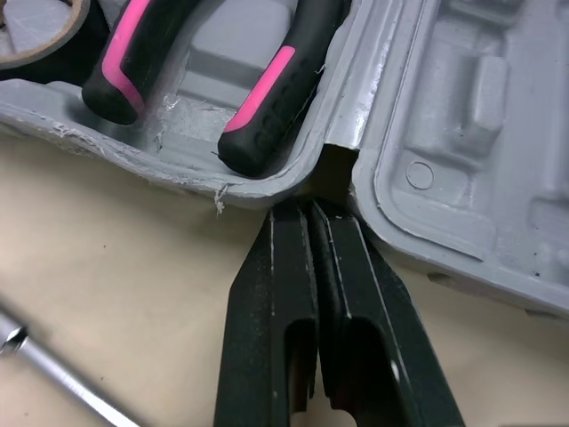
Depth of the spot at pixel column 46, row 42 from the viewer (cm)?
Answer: approx. 9.9 centimeters
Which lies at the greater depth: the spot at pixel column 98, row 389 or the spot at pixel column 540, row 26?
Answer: the spot at pixel column 540, row 26
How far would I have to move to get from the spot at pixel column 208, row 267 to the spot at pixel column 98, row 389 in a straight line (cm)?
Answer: approx. 4.4 centimeters
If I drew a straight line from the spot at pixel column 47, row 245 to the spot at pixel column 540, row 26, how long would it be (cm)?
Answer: approx. 18.2 centimeters
